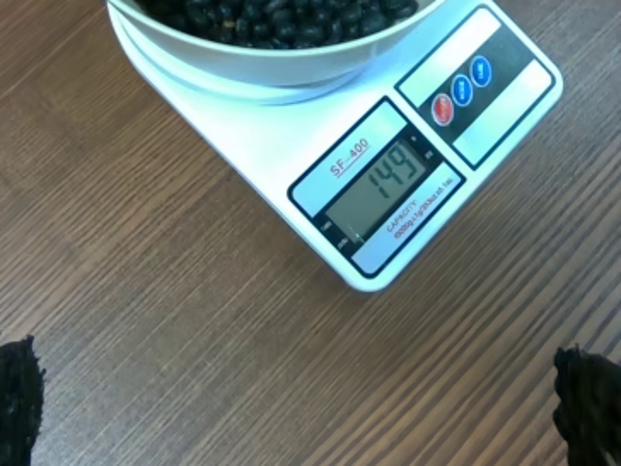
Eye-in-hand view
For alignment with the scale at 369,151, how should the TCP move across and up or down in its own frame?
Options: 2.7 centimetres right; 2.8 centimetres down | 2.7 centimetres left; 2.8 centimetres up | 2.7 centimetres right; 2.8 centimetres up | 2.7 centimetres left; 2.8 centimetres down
2.7 centimetres right; 2.8 centimetres down
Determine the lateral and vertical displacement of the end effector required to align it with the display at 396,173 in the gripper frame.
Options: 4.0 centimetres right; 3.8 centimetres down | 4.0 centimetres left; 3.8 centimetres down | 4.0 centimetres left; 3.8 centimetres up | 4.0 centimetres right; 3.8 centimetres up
4.0 centimetres right; 3.8 centimetres down
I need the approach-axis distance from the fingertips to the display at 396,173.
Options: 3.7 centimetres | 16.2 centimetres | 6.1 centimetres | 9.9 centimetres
16.2 centimetres
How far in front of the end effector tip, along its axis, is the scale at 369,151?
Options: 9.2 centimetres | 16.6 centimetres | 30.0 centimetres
16.6 centimetres
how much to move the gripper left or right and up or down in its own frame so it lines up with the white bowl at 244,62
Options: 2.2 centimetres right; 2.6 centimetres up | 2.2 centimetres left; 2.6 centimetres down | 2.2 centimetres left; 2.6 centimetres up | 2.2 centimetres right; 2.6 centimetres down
2.2 centimetres left; 2.6 centimetres up
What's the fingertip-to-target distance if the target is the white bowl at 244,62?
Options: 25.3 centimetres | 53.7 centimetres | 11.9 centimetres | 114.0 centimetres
11.9 centimetres
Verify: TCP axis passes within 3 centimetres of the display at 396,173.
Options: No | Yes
No
